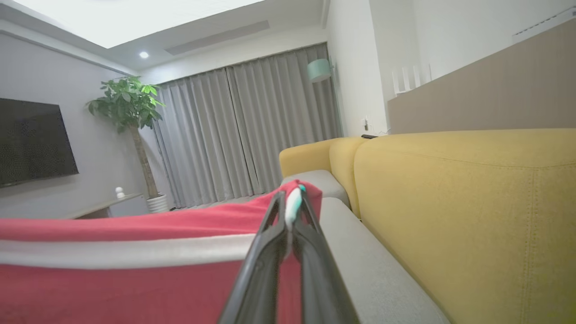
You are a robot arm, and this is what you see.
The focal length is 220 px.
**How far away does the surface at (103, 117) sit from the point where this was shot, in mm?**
2644 millimeters.

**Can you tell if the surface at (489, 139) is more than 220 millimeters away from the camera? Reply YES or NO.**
YES.

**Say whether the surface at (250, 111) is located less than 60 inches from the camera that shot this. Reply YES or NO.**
NO.

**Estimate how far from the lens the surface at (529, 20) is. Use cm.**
70.0 centimeters.

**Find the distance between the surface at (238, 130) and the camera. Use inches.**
136.4 inches.

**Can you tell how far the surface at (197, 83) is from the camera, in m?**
3.388 meters.

